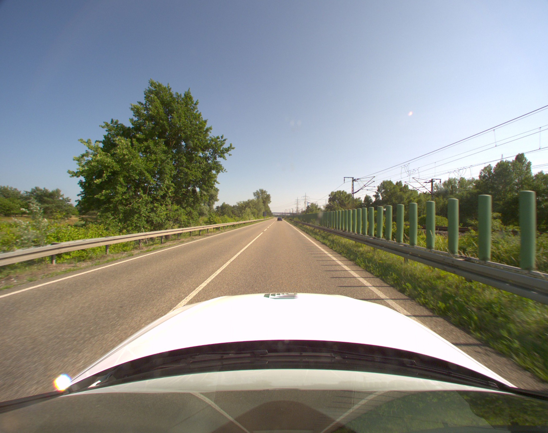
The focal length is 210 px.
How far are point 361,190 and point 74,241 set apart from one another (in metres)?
32.6

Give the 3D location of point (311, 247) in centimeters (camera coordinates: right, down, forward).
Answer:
(162, 154, 1001)

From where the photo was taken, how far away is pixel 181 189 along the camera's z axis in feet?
65.8

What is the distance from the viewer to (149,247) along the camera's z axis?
10.9 m

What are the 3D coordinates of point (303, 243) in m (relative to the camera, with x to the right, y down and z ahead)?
(1.42, 1.57, 11.52)

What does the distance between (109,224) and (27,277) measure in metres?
8.01

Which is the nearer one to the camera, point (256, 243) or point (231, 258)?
point (231, 258)

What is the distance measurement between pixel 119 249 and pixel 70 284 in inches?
284

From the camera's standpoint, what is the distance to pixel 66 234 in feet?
27.1

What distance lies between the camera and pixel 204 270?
5791mm

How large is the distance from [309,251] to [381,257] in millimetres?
2950

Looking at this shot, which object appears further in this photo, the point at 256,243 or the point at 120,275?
the point at 256,243

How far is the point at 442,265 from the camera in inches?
167

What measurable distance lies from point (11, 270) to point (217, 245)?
22.4ft

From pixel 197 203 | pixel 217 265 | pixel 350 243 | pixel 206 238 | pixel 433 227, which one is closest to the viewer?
pixel 433 227

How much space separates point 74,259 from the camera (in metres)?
7.70

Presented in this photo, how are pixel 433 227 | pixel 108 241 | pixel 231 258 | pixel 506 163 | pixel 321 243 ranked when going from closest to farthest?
pixel 433 227
pixel 231 258
pixel 108 241
pixel 321 243
pixel 506 163

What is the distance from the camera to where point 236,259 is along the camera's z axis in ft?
23.9

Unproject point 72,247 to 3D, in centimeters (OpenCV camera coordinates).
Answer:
(-675, 105, 673)

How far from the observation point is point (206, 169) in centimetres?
1852

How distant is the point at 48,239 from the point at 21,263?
32.8 inches

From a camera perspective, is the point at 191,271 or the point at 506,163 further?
the point at 506,163

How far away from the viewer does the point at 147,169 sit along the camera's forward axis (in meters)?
13.5
